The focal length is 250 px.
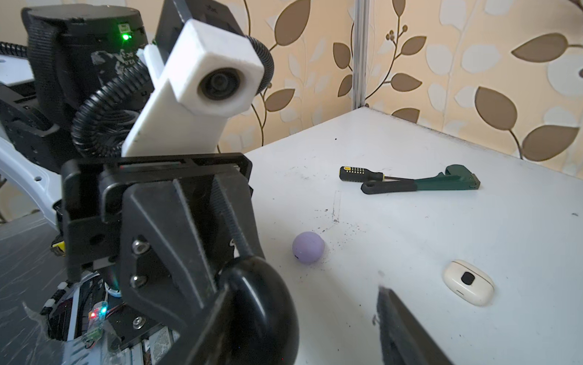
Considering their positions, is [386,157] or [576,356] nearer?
[576,356]

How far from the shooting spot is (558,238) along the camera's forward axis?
36.7 centimetres

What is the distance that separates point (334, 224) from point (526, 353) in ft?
0.887

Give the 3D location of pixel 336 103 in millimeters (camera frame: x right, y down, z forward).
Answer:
(168, -274, 880)

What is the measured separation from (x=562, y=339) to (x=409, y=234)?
192 millimetres

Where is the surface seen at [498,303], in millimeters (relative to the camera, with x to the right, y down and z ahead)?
(262, 142, 311)

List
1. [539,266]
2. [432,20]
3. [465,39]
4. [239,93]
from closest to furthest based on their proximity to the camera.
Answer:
[239,93]
[539,266]
[465,39]
[432,20]

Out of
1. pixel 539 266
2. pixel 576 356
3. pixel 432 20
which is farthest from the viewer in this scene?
pixel 432 20

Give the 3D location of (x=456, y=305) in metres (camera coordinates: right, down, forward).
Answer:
(0.210, 0.145, 0.315)

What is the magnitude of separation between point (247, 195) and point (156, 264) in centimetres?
5.7

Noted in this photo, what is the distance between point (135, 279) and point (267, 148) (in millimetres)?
574

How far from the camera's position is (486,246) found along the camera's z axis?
372mm

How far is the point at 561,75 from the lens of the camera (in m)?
0.446

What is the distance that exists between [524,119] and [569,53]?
135 mm

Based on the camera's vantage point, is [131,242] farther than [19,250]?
No

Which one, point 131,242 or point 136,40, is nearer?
point 131,242

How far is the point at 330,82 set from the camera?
82.6cm

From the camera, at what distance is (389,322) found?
0.274 feet

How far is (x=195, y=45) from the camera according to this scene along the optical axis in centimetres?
9.2

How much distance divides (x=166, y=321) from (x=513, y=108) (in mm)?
734

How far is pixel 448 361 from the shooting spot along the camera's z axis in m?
0.064

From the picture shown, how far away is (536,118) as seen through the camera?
504mm

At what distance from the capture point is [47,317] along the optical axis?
14.34 inches
